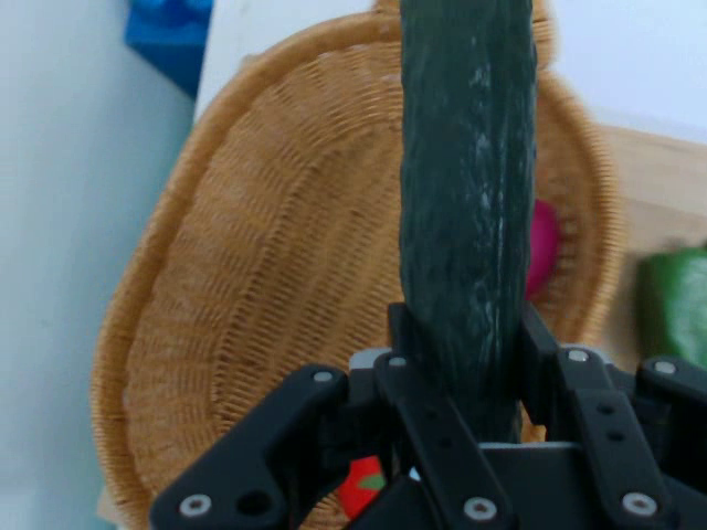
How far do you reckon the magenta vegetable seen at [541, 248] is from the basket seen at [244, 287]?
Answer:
approximately 200 mm
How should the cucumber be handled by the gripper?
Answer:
It should be held firmly enough not to slip, but gently enough not to bruise or snap it.
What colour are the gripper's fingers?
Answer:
The gripper's fingers are black.
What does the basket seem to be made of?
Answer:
It seems to be made of woven wicker or a similar rattan-like material.
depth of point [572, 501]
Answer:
approximately 104 mm
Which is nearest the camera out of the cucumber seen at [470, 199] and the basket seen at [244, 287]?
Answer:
the cucumber
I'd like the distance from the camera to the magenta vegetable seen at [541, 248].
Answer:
approximately 388 mm
